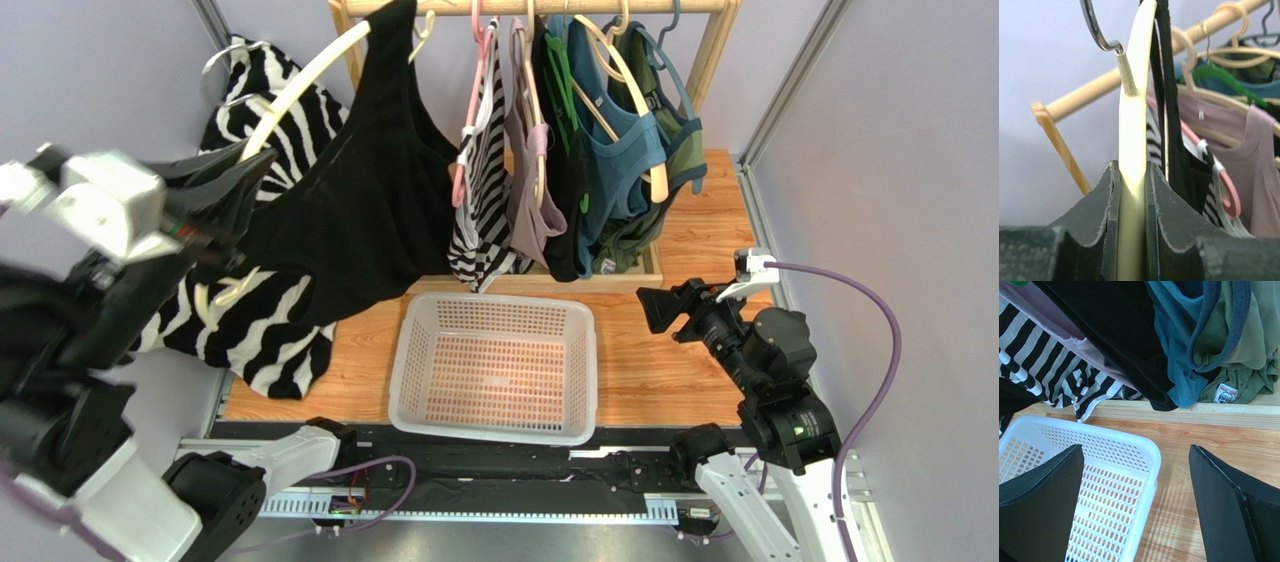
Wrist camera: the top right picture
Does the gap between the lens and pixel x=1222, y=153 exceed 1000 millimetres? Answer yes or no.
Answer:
no
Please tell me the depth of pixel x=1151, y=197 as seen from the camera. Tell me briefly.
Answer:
The estimated depth of pixel x=1151, y=197 from the camera is 10 centimetres.
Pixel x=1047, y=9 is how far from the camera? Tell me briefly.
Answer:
The range from the camera to pixel x=1047, y=9 is 69 centimetres.
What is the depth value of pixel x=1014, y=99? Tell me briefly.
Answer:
The estimated depth of pixel x=1014, y=99 from the camera is 73 centimetres.
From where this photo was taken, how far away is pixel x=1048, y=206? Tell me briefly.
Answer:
Along the camera's viewing axis, pixel x=1048, y=206 is 86 centimetres out.
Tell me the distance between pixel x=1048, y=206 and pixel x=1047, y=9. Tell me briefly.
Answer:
From pixel x=1048, y=206 to pixel x=1047, y=9 it is 50 centimetres.
